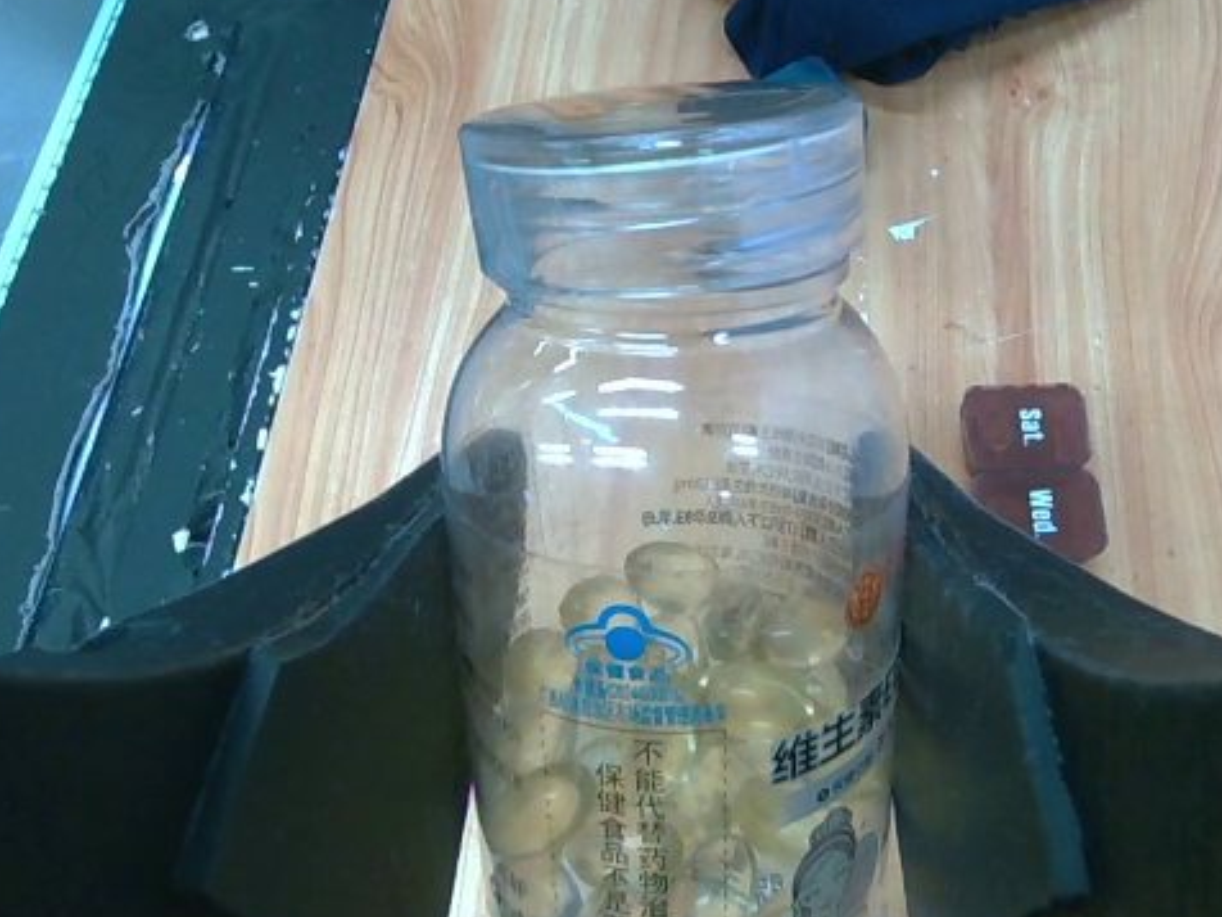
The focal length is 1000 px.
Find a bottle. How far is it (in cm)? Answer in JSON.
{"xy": [679, 455], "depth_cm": 8.6}
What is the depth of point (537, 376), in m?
0.090
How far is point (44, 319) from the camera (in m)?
0.378
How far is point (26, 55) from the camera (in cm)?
42.9
